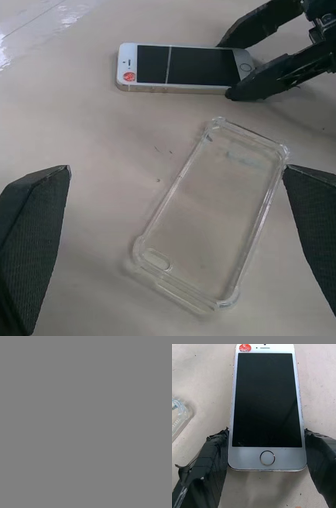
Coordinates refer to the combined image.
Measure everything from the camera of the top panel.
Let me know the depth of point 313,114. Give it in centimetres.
Looks like 24 centimetres.
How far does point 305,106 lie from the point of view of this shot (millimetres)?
Estimated at 245 millimetres.
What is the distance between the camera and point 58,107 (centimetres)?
It's roughly 22 centimetres from the lens.
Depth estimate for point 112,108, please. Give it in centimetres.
Around 23 centimetres.
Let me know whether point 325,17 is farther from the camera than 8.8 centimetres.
Yes.
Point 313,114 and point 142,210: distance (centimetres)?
It comes to 16 centimetres.
